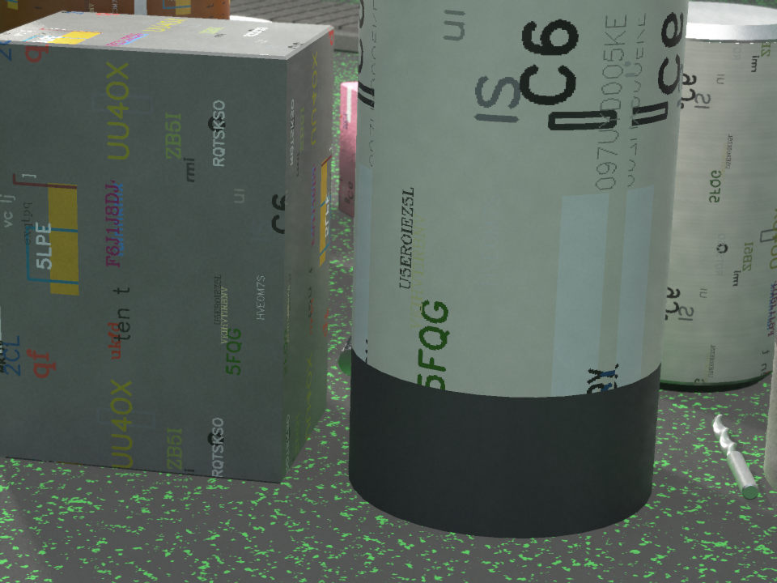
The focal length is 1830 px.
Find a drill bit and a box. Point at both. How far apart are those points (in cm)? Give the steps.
Drill bit: pixel (735, 461), depth ~ 53.6 cm
Box: pixel (164, 242), depth ~ 50.6 cm
Offset across the image ~ 17.5 cm
Depth offset = 53.6 - 50.6 = 3.0 cm
Distance = sqrt(offset across the image**2 + depth offset**2) = sqrt(17.5**2 + 3.0**2) = 17.8 cm
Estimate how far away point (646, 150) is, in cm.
47.3
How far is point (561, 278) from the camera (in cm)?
47.0
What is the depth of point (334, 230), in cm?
80.2
